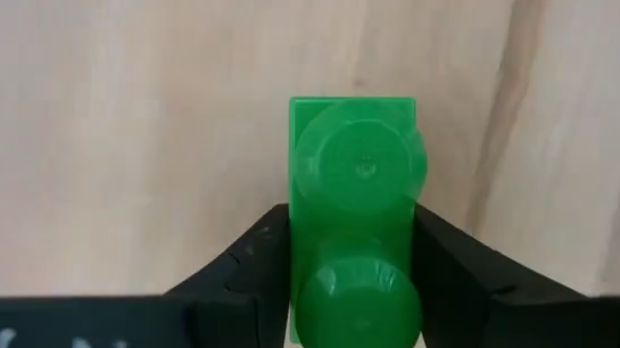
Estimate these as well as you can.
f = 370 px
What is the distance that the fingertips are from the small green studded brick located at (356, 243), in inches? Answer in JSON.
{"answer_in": 1.0}
